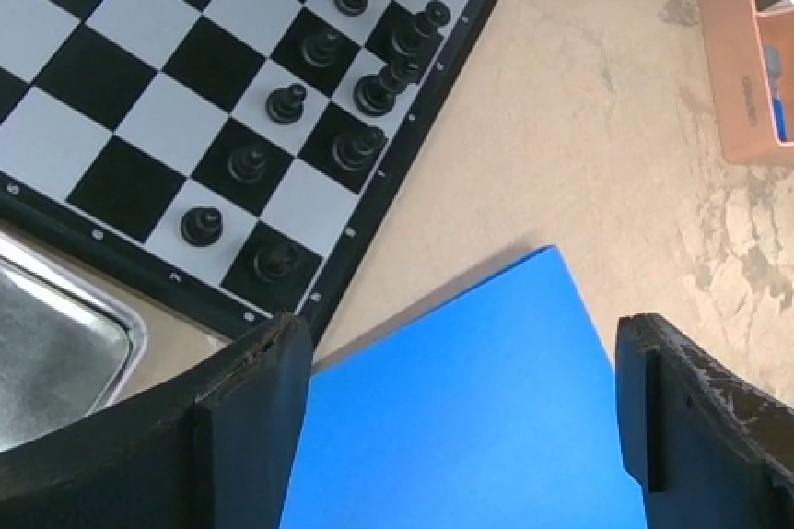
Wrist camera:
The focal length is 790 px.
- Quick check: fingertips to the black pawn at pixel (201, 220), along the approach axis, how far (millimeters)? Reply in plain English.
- Ignoring sideways offset, the black pawn at pixel (201, 220) is ahead of the fingertips along the gripper's pointing direction by 120 mm.
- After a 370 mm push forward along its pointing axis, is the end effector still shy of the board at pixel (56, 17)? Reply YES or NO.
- NO
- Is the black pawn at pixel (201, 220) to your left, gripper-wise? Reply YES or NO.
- YES
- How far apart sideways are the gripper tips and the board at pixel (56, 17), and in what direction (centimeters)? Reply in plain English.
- The sideways correction needed to align the end effector with the board at pixel (56, 17) is 17 cm to the left.
